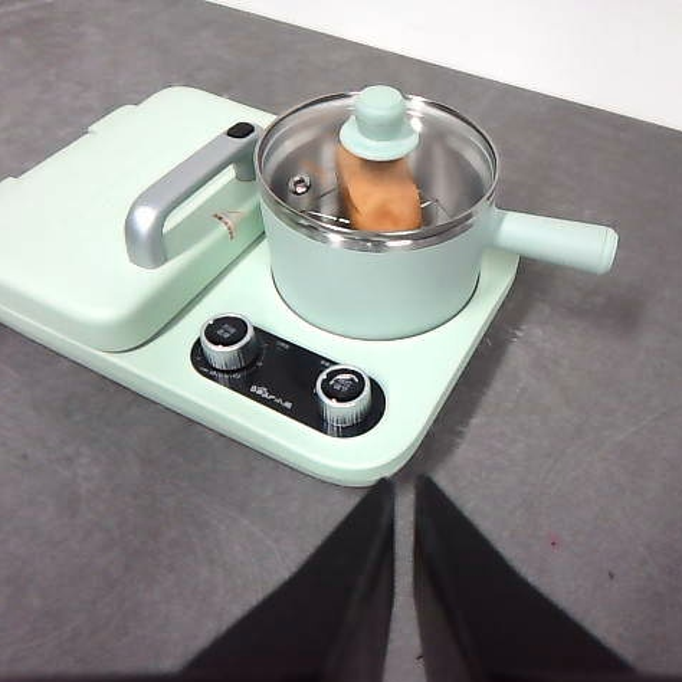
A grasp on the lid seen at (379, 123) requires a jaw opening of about 10.0 cm.
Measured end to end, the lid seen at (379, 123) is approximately 15.2 cm.
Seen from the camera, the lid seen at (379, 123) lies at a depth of 38.6 cm.
